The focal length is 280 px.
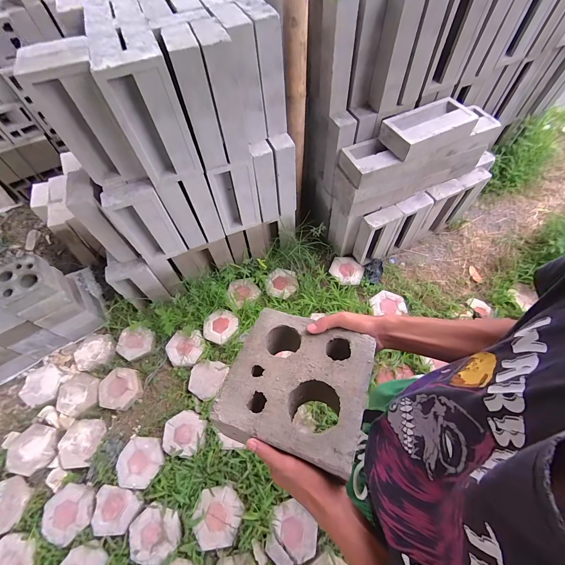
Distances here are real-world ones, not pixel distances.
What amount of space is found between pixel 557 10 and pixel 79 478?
10.373ft

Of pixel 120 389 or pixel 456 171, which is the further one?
pixel 456 171

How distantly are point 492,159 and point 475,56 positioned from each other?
0.60 m

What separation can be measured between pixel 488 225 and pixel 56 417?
2.75 m

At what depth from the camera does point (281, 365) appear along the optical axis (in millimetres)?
432

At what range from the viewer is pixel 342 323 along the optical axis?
45.8 cm

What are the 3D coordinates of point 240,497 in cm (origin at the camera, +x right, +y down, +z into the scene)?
(-17.8, 91.9, 120.7)

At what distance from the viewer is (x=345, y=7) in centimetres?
95.8

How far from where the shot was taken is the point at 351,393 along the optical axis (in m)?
0.39

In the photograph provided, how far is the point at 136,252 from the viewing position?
1.37m

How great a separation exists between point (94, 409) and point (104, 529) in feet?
1.63

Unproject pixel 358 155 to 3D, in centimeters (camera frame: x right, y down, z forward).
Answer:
(35.9, -59.8, 133.1)

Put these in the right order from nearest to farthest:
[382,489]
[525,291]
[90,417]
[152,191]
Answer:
[382,489]
[152,191]
[90,417]
[525,291]

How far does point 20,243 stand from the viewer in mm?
1898

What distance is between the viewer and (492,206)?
6.499 ft

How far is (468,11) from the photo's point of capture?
44.98 inches

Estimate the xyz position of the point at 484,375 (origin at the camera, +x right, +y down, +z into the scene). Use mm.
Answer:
(189, 87, 264)

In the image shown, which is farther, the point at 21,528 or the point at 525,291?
the point at 525,291

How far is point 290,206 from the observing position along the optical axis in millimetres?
1537

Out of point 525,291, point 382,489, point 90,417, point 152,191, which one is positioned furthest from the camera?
point 525,291

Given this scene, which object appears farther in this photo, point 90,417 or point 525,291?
point 525,291

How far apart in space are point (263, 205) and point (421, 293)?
1047 mm

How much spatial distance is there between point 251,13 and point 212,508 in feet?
6.03
